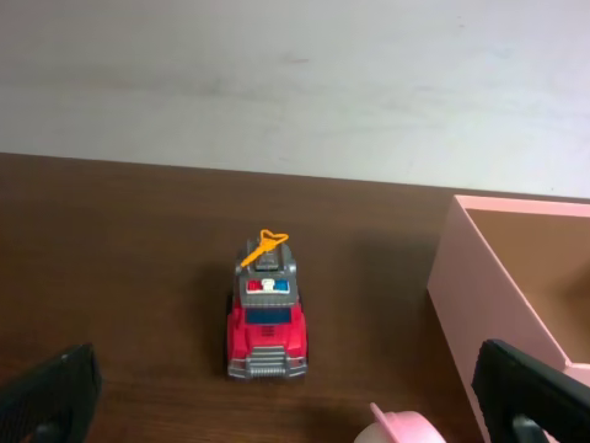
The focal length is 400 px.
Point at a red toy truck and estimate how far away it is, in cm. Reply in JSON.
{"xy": [268, 314], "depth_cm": 27.9}
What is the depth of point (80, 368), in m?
0.088
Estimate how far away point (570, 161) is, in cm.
59.1
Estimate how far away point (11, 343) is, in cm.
31.0
